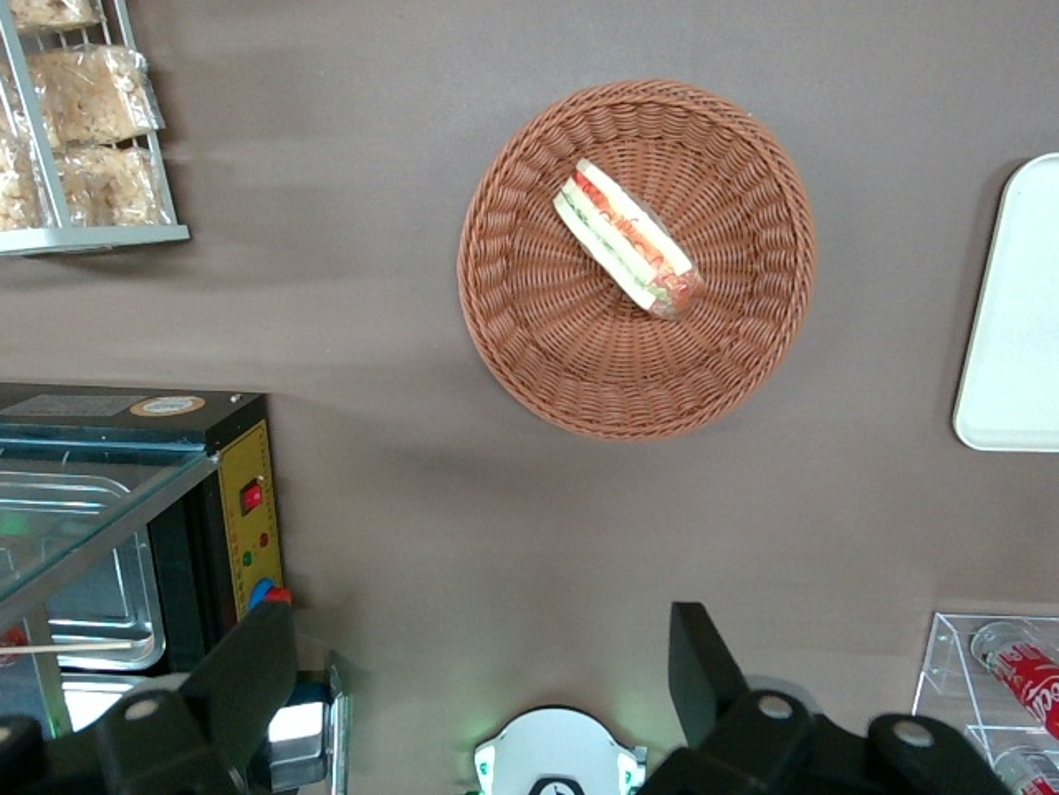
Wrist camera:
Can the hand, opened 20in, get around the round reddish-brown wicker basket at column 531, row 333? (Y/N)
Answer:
Y
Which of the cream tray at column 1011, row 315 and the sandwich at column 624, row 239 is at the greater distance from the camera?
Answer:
The cream tray
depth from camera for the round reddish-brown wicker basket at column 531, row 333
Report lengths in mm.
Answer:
595mm
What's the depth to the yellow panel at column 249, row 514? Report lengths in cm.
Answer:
59.6cm
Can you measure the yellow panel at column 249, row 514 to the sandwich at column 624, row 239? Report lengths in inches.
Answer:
16.5in
